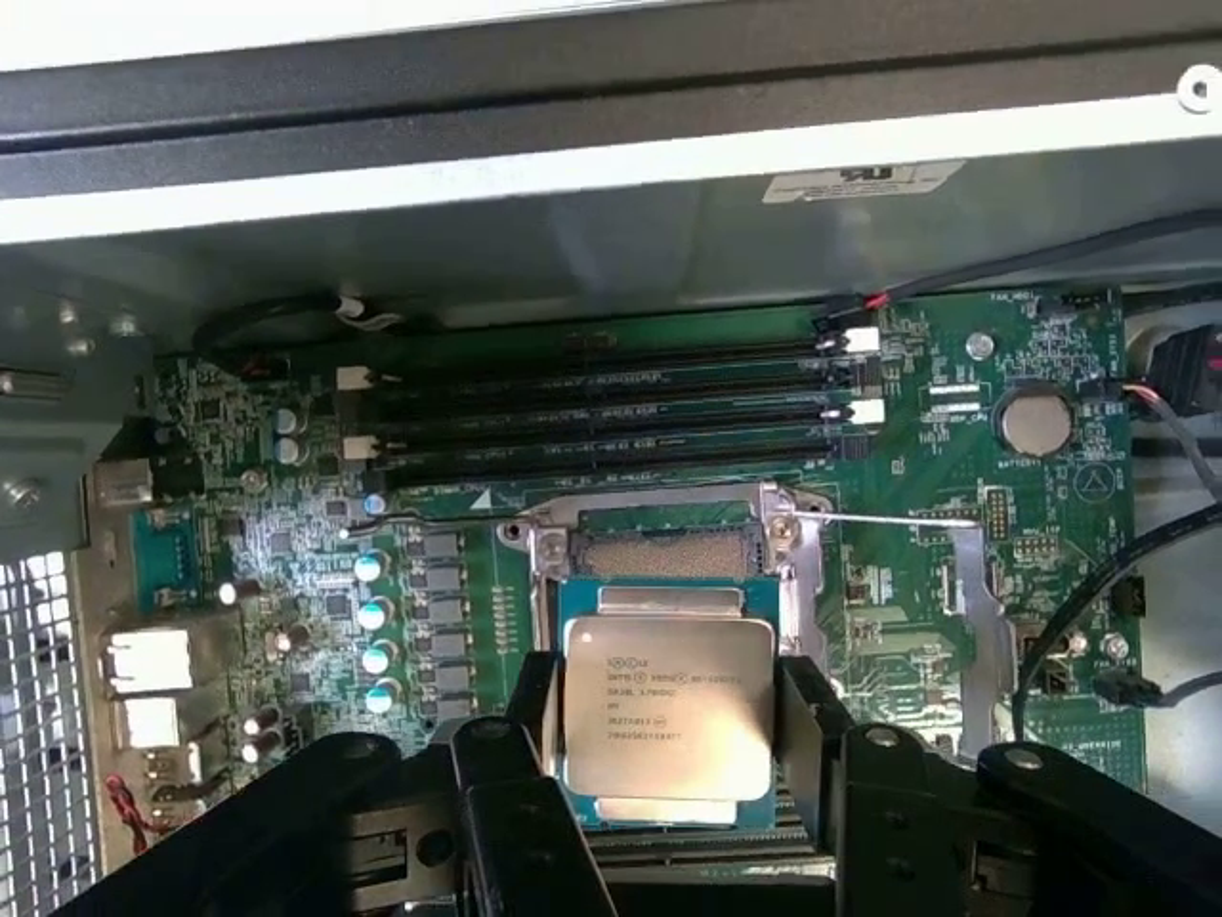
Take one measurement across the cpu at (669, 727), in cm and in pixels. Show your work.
Physical size ≈ 4.4 cm
Opposite edges: (669, 583), (669, 822)
Apparent size = 822 - 583 = 239 px
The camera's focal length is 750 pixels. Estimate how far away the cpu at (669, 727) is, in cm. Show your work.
Depth = focal length × physical size / apparent size = 750 × 4.4 / 239 = 13.8 cm
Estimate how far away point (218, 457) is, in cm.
24.0
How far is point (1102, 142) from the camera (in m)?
0.079
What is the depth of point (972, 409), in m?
0.229
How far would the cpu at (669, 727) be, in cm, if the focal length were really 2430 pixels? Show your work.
Depth = focal length × physical size / apparent size = 2430 × 4.4 / 239 = 44.7 cm
